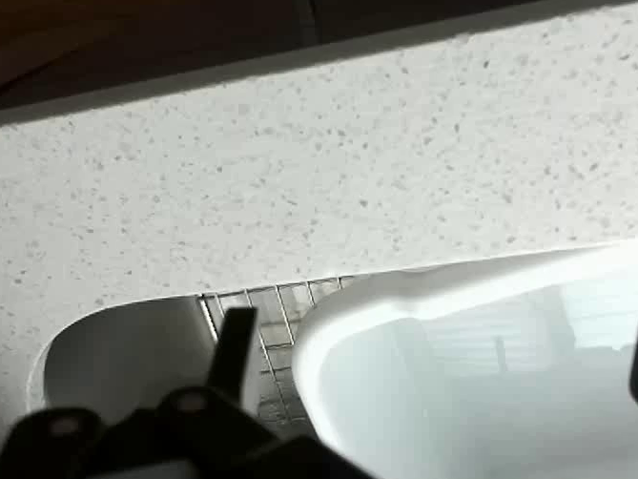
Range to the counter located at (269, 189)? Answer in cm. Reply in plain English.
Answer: 30.9 cm from the camera.
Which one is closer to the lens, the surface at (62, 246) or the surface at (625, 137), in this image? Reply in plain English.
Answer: Looks like the surface at (625, 137).
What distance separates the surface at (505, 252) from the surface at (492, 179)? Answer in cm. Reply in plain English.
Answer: Roughly 3.4 cm.
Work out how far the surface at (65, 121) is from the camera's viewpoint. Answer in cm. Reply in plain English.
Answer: The camera is 31.1 cm from the surface at (65, 121).
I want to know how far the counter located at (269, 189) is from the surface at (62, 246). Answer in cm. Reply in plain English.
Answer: Approximately 11.4 cm.
